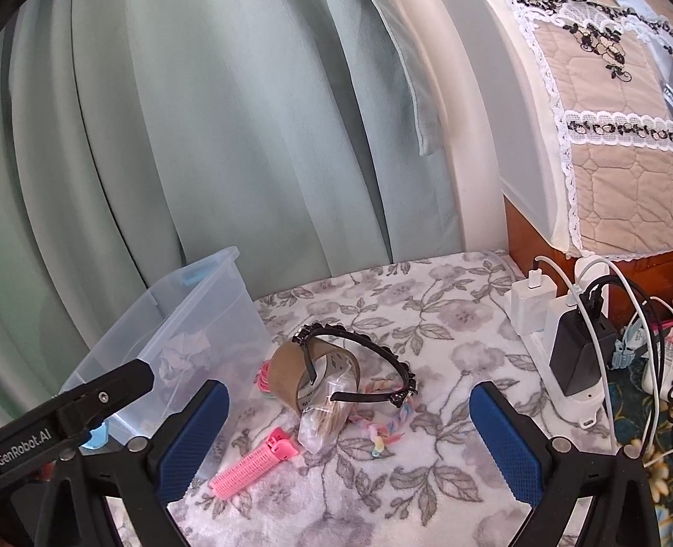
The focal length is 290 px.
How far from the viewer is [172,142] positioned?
0.390 m

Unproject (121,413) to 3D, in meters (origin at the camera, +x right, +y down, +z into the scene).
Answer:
(-0.190, 0.117, 0.182)

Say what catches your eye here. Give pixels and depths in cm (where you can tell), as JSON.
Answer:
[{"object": "pastel braided band", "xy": [389, 425]}, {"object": "black beaded headband", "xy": [365, 342], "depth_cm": 33.6}]

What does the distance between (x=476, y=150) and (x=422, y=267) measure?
0.733ft

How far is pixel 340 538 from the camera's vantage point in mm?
162

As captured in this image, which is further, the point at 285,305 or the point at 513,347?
the point at 285,305

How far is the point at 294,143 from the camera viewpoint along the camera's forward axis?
39.2 centimetres

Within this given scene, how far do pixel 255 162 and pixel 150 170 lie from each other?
8.52 inches

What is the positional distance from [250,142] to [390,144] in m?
0.215

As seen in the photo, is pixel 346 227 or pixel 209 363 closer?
pixel 209 363

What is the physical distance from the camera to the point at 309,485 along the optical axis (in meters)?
0.218

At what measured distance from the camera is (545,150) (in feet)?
0.724

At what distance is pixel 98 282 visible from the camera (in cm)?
40.4

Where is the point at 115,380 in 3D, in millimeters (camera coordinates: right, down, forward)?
(-105, 47, 101)

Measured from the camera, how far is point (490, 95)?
0.297m

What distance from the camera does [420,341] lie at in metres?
0.337

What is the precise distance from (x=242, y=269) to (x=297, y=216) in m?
0.152

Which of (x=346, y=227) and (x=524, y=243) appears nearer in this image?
(x=524, y=243)
